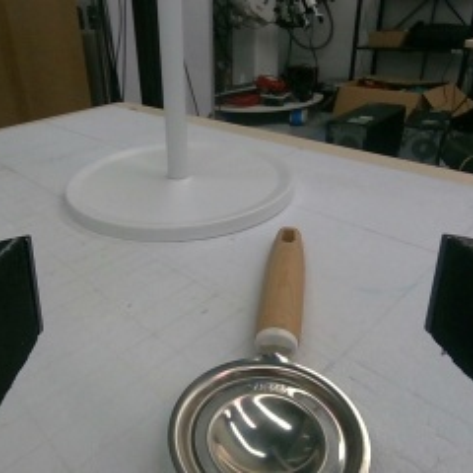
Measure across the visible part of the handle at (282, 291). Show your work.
Physical size ≈ 2.0 cm
Endpoints: (262, 288), (301, 294)
Size in the image = √((301 - 262)² + (294 - 288)²) = 39 px
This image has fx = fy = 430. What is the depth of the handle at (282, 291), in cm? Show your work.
Distance from the camera = focal length × physical size / size in the image = 430 × 2.0 / 39 = 22.1 cm
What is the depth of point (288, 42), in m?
3.205
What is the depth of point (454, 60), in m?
2.508
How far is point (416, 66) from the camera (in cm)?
268.7
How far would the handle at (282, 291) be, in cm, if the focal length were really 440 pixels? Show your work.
Distance from the camera = focal length × physical size / size in the image = 440 × 2.0 / 39 = 22.6 cm
